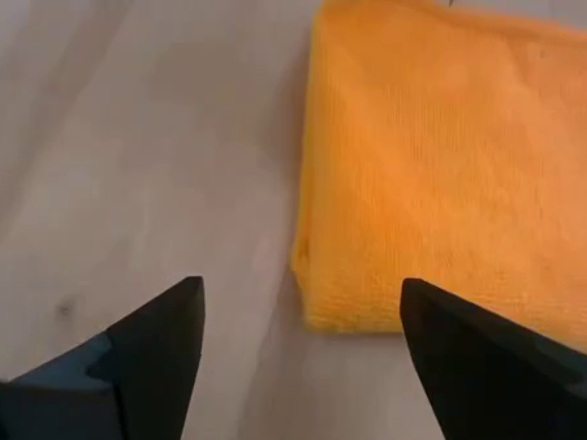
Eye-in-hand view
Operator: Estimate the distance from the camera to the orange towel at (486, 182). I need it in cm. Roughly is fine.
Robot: 17
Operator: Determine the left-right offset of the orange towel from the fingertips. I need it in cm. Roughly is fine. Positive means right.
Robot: 8
